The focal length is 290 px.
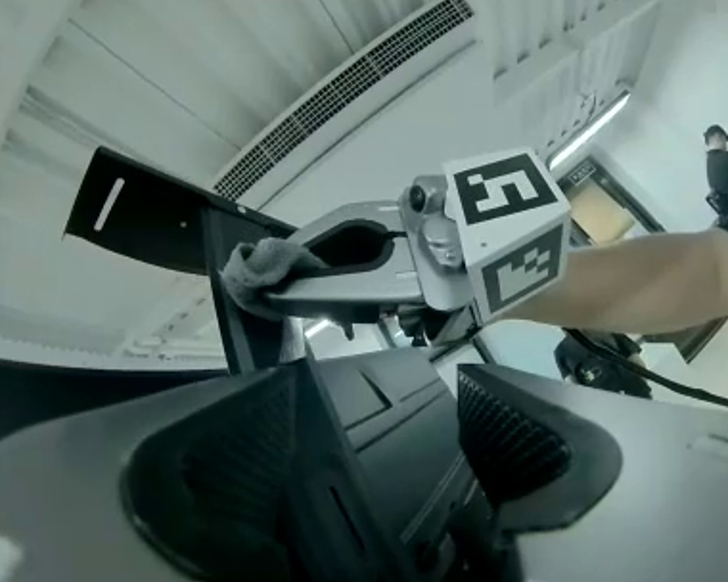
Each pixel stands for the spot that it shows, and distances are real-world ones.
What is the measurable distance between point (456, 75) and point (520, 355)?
3056mm

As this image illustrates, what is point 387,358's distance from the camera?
0.575 metres

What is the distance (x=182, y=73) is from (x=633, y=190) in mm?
4271

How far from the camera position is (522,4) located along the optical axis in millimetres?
1048

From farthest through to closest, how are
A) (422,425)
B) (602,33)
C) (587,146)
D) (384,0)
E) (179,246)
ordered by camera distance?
1. (587,146)
2. (602,33)
3. (384,0)
4. (422,425)
5. (179,246)

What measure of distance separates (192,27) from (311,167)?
2.550 ft

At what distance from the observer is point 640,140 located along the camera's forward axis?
2.234 meters

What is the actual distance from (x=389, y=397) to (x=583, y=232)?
3.711m

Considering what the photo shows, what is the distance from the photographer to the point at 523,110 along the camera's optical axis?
6.507 ft

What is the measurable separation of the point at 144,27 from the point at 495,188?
1286 mm

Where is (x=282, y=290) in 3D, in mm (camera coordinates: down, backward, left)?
(0, -178, 50)

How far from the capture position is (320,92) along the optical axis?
0.979m

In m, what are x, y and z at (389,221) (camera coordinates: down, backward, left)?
(-0.050, -0.203, -0.019)

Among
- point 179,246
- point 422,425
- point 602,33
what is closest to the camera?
point 179,246

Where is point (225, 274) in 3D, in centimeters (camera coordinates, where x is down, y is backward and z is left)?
(-0.8, -17.1, 8.6)

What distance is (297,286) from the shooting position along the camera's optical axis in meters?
0.179

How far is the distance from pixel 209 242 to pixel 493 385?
21.0cm

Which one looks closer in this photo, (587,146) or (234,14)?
(234,14)

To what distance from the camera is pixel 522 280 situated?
0.508 feet

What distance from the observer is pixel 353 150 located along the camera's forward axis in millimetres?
1261

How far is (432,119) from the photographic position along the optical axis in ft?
4.226

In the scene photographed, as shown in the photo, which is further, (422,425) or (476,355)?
(476,355)

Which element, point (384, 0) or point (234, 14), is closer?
point (234, 14)
